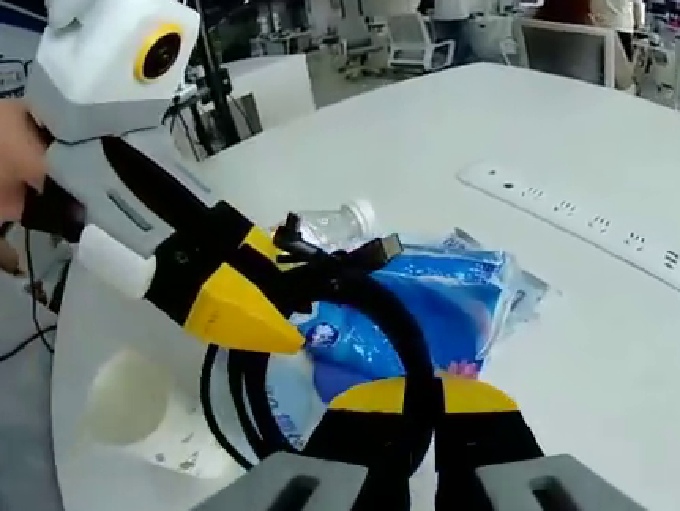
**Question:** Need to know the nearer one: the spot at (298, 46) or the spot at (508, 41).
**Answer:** The spot at (508, 41).

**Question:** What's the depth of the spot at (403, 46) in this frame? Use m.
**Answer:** Around 2.67 meters.

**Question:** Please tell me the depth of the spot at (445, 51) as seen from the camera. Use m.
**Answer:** Around 2.51 meters.

